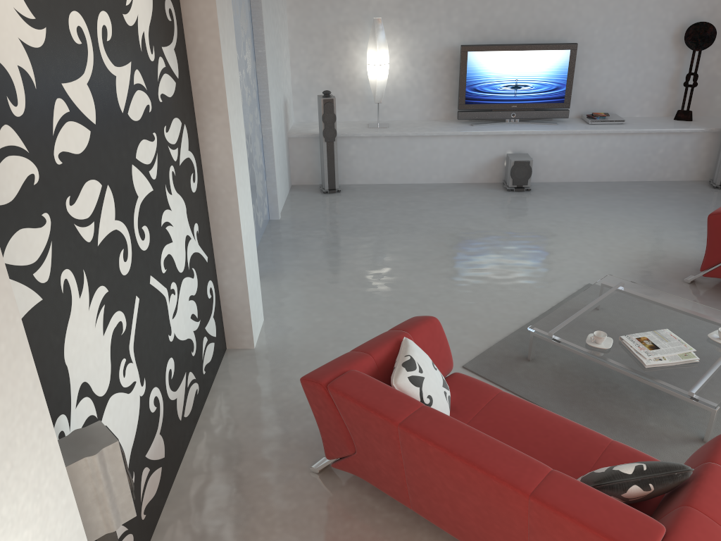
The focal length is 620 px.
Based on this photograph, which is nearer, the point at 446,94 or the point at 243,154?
the point at 243,154

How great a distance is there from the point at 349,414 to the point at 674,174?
6.42 meters

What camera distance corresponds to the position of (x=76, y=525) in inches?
72.5

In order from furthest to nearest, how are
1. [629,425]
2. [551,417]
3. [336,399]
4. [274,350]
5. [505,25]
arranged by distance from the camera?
1. [505,25]
2. [274,350]
3. [629,425]
4. [551,417]
5. [336,399]

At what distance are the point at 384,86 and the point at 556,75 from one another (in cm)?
207

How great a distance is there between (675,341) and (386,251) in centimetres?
274

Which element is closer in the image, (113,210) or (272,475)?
(113,210)

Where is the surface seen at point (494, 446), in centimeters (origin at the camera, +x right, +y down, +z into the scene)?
(53, 69, 245)

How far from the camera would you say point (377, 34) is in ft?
23.6

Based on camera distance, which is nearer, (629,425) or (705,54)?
(629,425)

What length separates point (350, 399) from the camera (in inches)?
108

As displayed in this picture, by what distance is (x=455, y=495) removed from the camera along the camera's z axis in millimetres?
2542

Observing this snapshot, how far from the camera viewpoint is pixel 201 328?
3.83 meters

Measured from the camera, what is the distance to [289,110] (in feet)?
24.9

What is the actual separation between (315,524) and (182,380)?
108cm

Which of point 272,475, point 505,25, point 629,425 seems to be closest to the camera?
point 272,475

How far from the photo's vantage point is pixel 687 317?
4.15 m

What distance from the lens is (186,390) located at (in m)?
3.54

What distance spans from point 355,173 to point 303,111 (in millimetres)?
1110

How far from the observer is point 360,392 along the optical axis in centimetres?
276

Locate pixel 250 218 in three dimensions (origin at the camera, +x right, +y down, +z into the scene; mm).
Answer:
(-764, -364, 4328)

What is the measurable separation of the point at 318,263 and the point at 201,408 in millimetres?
2187

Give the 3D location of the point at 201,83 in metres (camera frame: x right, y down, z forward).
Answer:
(-0.93, -1.09, 3.65)
